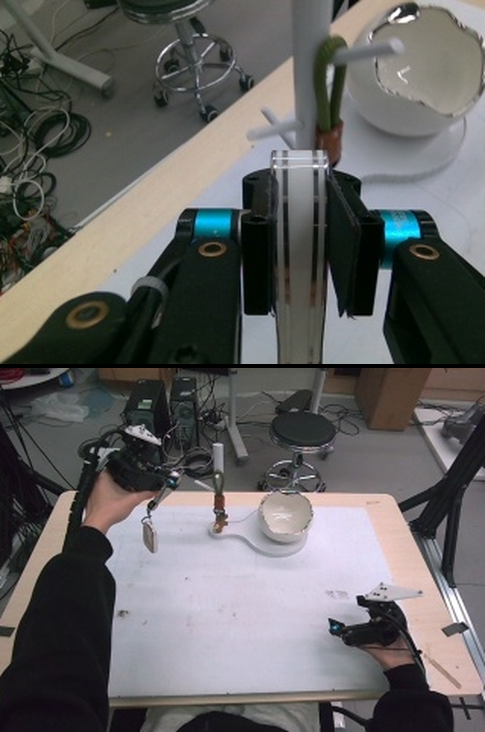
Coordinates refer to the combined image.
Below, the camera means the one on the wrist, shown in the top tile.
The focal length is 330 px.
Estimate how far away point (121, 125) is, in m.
1.30
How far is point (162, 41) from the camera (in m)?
1.55
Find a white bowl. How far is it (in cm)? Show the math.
Pixel: (432, 72)
Edge pixels: (374, 125), (457, 18)
Size in pixels = sqrt((457 - 374)^2 + (125 - 18)^2) = 135 px
Real size ≈ 13.5 cm
Depth = focal length * real size / size in pixels = 330 * 13.5 / 135 = 33.0 cm
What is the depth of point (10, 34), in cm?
166.0
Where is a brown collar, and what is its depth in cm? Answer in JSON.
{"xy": [332, 140], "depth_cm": 22.4}
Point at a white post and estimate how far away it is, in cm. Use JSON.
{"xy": [312, 69], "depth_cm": 18.0}
